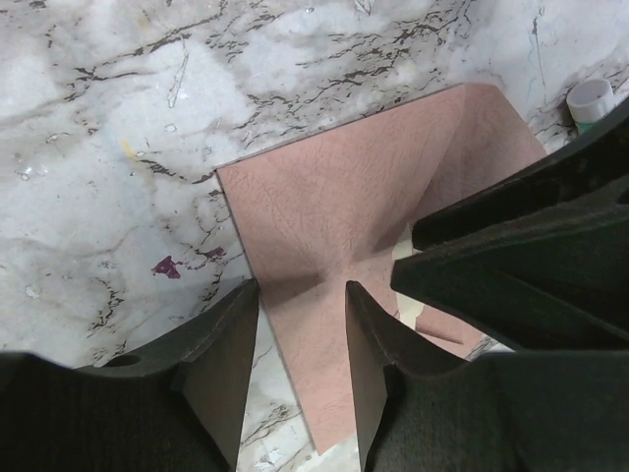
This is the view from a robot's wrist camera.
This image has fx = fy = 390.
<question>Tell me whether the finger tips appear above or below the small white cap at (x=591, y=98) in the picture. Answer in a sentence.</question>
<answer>In the picture, the finger tips are below the small white cap at (x=591, y=98).</answer>
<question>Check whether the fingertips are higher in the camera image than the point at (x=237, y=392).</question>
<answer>Yes.</answer>
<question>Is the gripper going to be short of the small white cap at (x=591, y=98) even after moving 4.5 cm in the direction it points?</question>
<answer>yes</answer>
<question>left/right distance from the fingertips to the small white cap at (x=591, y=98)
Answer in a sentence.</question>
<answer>The off-center distance of the small white cap at (x=591, y=98) from the gripper centerline is 15.5 cm to the right.</answer>
